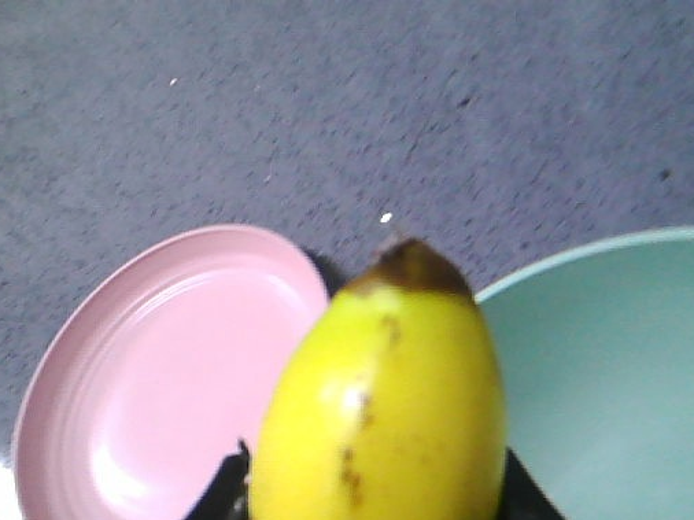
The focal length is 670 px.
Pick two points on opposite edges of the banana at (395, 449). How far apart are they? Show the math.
Actual size ≈ 3.2 cm
Edges: (258, 446), (503, 453)
Size in the image = √((503 - 258)² + (453 - 446)²) = 245 px
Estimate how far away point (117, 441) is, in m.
0.385
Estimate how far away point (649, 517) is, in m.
0.246
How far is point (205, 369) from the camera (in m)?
0.385
